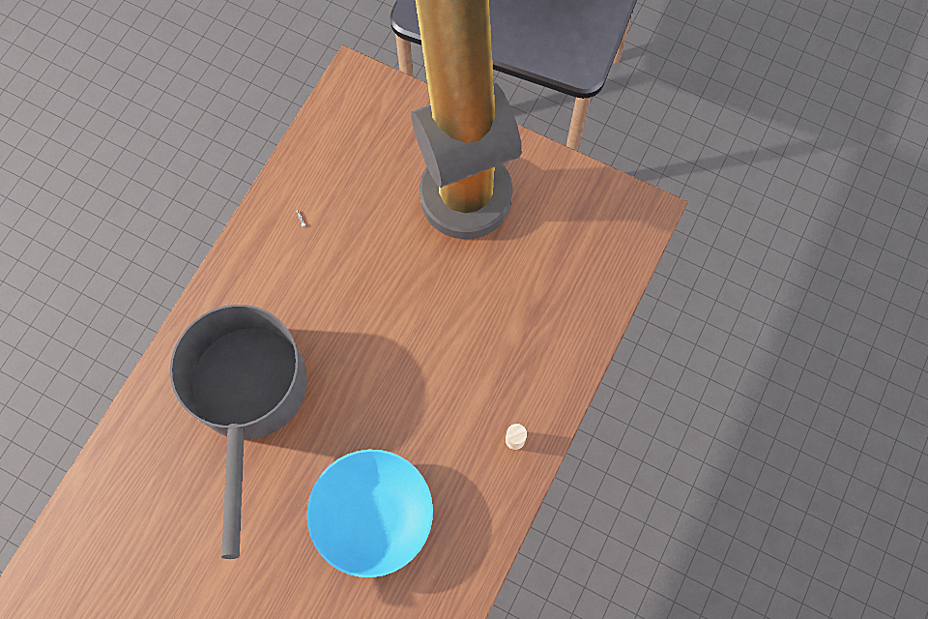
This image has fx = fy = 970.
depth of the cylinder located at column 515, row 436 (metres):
1.31
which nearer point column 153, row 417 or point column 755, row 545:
point column 153, row 417
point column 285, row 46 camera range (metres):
2.39
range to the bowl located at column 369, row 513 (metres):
1.31
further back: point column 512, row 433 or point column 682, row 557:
point column 682, row 557
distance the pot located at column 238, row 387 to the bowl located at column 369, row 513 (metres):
0.26
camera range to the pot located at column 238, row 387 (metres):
1.37
